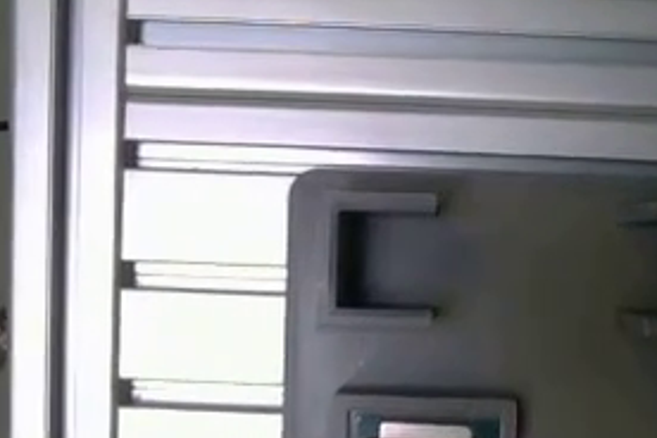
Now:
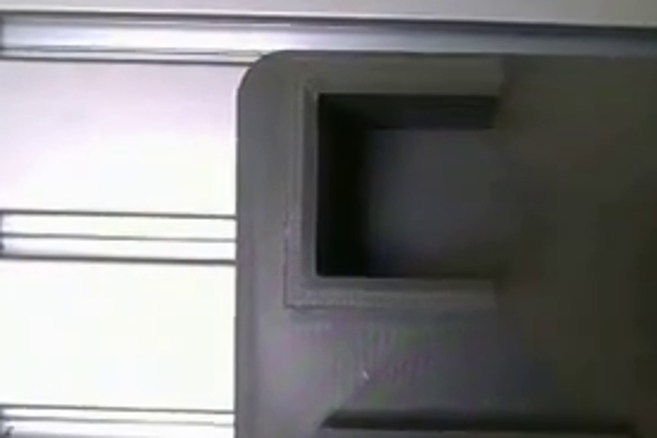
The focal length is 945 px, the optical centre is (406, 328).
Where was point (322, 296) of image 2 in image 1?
[337, 319]
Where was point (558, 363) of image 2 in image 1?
[478, 357]
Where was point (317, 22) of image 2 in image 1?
[336, 149]
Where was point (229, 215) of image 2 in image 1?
[282, 265]
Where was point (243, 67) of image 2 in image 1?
[292, 177]
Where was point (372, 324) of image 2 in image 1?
[367, 333]
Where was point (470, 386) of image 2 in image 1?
[425, 371]
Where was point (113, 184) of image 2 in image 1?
[210, 246]
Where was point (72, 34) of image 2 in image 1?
[187, 154]
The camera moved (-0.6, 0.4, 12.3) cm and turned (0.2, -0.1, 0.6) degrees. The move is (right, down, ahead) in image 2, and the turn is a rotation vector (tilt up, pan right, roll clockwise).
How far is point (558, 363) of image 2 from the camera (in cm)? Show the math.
In image 1: (478, 357)
Lens distortion: small
With the camera's turn undone = (478, 357) rotated by (-0.2, 0.1, -0.6) degrees = (480, 360)
Disparity in x = 480 − 558 = -78 px
Pixels from centre = 480 − 406 = 74 px
Depth = (focal length × move right − pixels from centre × move ahead) ÷ disparity = (945 × (-0.6) − 74 × 12.3) ÷ (-78) = (-567 − 910.2) ÷ (-78) = -1477.2 ÷ (-78) = 18.9 cm
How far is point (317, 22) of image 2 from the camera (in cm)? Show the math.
In image 1: (336, 149)
Lens distortion: small
With the camera's turn undone = (336, 149) rotated by (-0.2, 0.1, -0.6) degrees = (336, 153)
Disparity in y = 153 − 22 = 131 px
Pixels from centre = 153 − 328 = -175 px
Depth = (focal length × move down − pixels from centre × move ahead) ÷ disparity = (945 × 0.4 − (-175) × 12.3) ÷ 131 = (378 − (-2152.5)) ÷ 131 = 2530.5 ÷ 131 = 19.3 cm
